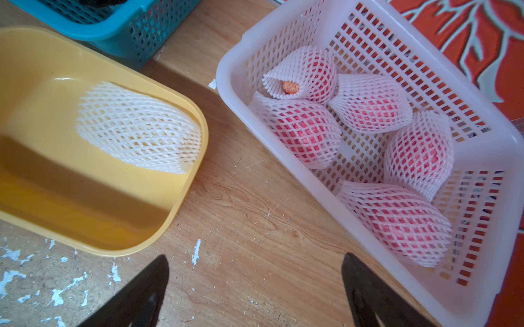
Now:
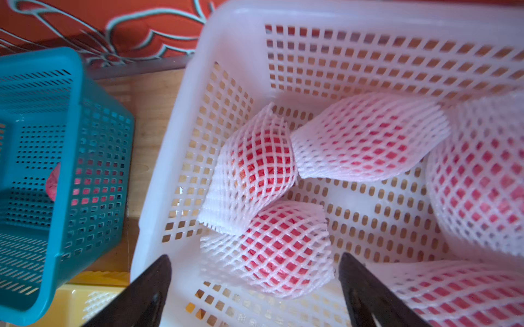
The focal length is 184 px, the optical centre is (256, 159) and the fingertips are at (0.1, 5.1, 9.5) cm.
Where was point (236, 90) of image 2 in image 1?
[315, 27]
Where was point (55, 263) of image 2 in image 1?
[136, 12]
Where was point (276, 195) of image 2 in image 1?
[319, 96]
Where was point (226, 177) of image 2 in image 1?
[297, 64]
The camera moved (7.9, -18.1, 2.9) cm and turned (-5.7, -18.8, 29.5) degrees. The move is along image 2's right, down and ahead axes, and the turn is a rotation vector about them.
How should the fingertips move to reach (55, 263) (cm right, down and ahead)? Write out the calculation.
Match in image 1: (136, 12)
Lens distortion: small, but non-square pixels can throw off triangulation
Estimated depth ≈ 17.4 cm
Right of the camera ≈ -19.1 cm
Down from the camera ≈ 9.2 cm
Offset = (right, down, depth) - fingertips = (-19.1, 9.2, 17.4) - (0.1, 5.1, 9.5) = (-19.2, 4.1, 7.9) cm
Between the fingers? no
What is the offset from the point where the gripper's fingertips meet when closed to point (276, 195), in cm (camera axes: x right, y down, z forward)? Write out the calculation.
Match in image 1: (319, 96)
Lens distortion: small
With the camera's turn undone = (319, 96) rotated by (5.7, 18.8, -29.5) degrees = (344, 18)
Shift in y = 18 - 195 = -177 px
Pixels from centre = 18 - 159 = -141 px
Depth = (focal length · move down - pixels from centre · move ahead) / shift = (184 · (-18.1) - (-141) · 2.9) / (-177) = (-3330.4 - (-408.9)) / (-177) = -2921.5 / (-177) = 16.5 cm
Right of the camera ≈ 1.8 cm
Down from the camera ≈ 3.0 cm
Offset = (right, down, depth) - fingertips = (1.8, 3.0, 16.5) - (0.1, 5.1, 9.5) = (1.7, -2.1, 7.0) cm
Between the fingers? no
